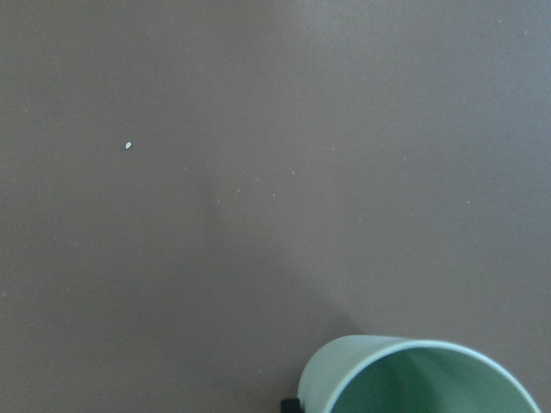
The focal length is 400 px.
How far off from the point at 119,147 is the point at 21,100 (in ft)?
0.191

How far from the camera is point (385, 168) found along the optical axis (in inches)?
8.91

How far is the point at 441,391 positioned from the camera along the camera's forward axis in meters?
0.198

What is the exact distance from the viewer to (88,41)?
22.1 centimetres

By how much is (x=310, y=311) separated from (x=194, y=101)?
13.0 cm

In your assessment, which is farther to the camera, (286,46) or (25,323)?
(286,46)

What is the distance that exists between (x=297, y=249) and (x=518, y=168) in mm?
140

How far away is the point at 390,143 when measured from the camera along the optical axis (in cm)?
22.9

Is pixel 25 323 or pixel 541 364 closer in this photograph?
pixel 25 323

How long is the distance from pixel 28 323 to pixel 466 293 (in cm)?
22.7

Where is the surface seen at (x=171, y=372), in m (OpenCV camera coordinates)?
(-0.052, 0.081, 0.198)

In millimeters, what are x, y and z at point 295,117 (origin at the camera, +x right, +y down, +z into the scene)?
(11, -52, 226)

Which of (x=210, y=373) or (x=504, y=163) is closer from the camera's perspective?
(x=210, y=373)

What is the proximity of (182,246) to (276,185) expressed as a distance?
60 millimetres

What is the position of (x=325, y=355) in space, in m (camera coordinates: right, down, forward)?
(0.025, 0.074, 0.200)

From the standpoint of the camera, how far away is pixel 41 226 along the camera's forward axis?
20.4 cm

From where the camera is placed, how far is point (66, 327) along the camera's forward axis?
197 mm

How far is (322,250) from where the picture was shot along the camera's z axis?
21.5cm

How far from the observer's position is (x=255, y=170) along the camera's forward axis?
21.9cm

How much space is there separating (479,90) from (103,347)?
253 millimetres

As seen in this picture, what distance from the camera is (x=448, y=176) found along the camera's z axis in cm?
22.9
